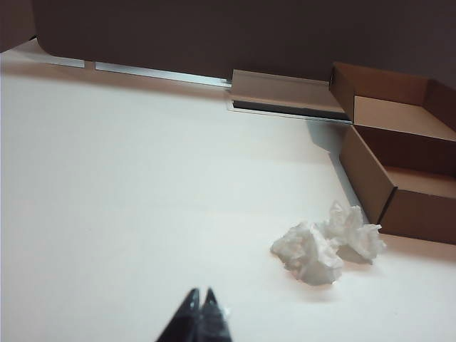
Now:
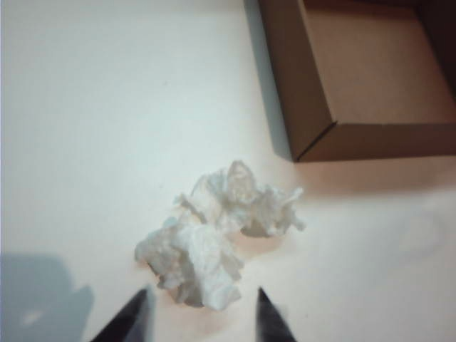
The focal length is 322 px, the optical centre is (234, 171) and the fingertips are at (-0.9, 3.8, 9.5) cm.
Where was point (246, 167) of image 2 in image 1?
[341, 206]
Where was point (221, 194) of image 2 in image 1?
[325, 230]
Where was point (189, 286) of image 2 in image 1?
[306, 262]
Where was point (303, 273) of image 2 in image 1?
[389, 289]
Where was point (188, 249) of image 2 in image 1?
[309, 232]
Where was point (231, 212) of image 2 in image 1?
[332, 238]
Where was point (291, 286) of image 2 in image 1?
[381, 294]
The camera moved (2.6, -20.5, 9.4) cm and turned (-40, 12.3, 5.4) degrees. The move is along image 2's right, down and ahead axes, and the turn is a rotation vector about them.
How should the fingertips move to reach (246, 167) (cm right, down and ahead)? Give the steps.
Match in image 1: (341, 206)
Lens distortion: small
Corrected for the turn = (341, 206) rotated by (40, -12.3, -5.4) degrees = (270, -50)
Disparity in y = -50 − 167 = -217 px
Pixels from centre = -50 − 171 = -221 px
Depth = (focal length × move down − pixels from centre × move ahead) / disparity = (322 × (-20.5) − (-221) × 9.4) / (-217) = (-6601 − (-2077.4)) / (-217) = -4523.6 / (-217) = 20.8 cm
Right of the camera = (x − centre x) × depth / focal length = (246 − 234) × 20.8 / 322 = 0.8 cm
Down from the camera = (y − centre y) × depth / focal length = (167 − 171) × 20.8 / 322 = -0.3 cm
Offset = (right, down, depth) − fingertips = (0.8, -0.3, 20.8) − (-0.9, 3.8, 9.5) = (1.7, -4.1, 11.3) cm
Between the fingers? no
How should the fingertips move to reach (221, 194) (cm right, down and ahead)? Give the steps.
Match in image 1: (325, 230)
Lens distortion: small
Corrected for the turn = (325, 230) rotated by (40, -12.3, -5.4) degrees = (252, -17)
Disparity in y = -17 − 194 = -211 px
Pixels from centre = -17 − 171 = -188 px
Depth = (focal length × move down − pixels from centre × move ahead) / disparity = (322 × (-20.5) − (-188) × 9.4) / (-211) = (-6601 − (-1767.2)) / (-211) = -4833.8 / (-211) = 22.9 cm
Right of the camera = (x − centre x) × depth / focal length = (221 − 234) × 22.9 / 322 = -0.9 cm
Down from the camera = (y − centre y) × depth / focal length = (194 − 171) × 22.9 / 322 = 1.6 cm
Offset = (right, down, depth) − fingertips = (-0.9, 1.6, 22.9) − (-0.9, 3.8, 9.5) = (0.0, -2.2, 13.4) cm
Between the fingers? no
